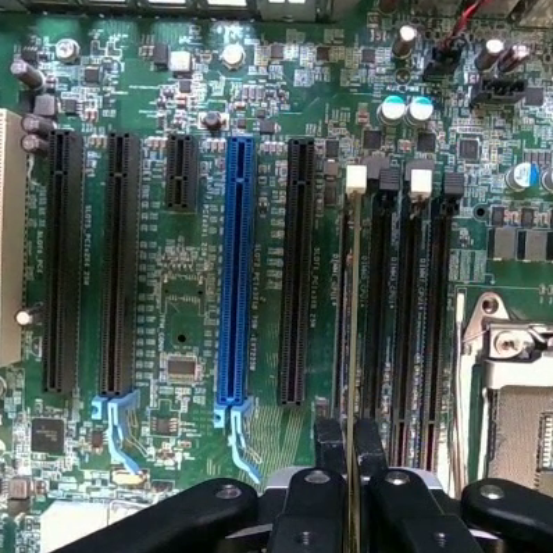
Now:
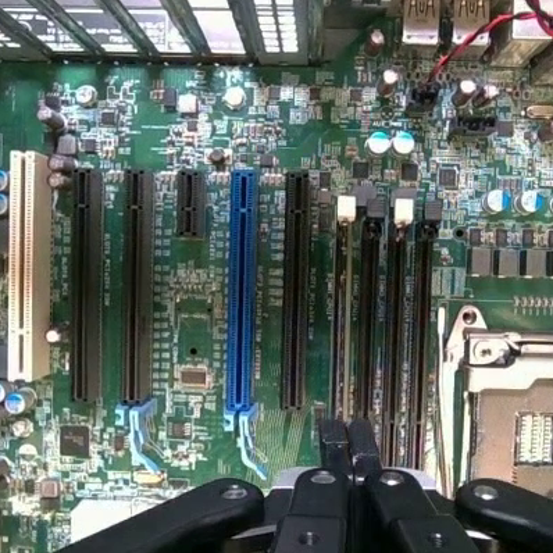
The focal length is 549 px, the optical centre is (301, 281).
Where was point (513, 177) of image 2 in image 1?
[541, 150]
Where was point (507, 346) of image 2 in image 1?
[532, 339]
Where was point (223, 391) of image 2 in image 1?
[213, 383]
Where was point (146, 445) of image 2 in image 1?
[127, 441]
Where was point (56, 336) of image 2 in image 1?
[27, 318]
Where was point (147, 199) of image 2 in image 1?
[133, 167]
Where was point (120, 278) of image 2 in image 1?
[101, 255]
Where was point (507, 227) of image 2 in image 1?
[534, 206]
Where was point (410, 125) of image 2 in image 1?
[428, 90]
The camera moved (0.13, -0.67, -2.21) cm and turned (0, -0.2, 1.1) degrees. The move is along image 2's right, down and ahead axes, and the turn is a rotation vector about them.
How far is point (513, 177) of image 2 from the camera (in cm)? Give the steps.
Same point in image 1: (541, 150)
Lens distortion: small
With the camera's turn undone = (541, 150) rotated by (0, 0.2, -1.1) degrees = (541, 145)
Disparity in y = 145 − 177 = -32 px
Pixels from centre = 145 − 281 = -136 px
Depth = (focal length × move down − pixels from centre × move ahead) / disparity = (549 × (-0.67) − (-136) × (-2.21)) / (-32) = (-367.83 − 300.56) / (-32) = -668.39 / (-32) = 20.9 cm
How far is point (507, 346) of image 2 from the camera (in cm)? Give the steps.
Same point in image 1: (532, 339)
Lens distortion: small
With the camera's turn undone = (532, 339) rotated by (0, 0.2, -1.1) degrees = (535, 335)
Disparity in x = 535 − 507 = 28 px
Pixels from centre = 535 − 301 = 234 px
Depth = (focal length × move right − pixels from centre × move ahead) / disparity = (549 × 0.13 − 234 × (-2.21)) / 28 = (71.37 − (-517.14)) / 28 = 588.51 / 28 = 21.0 cm
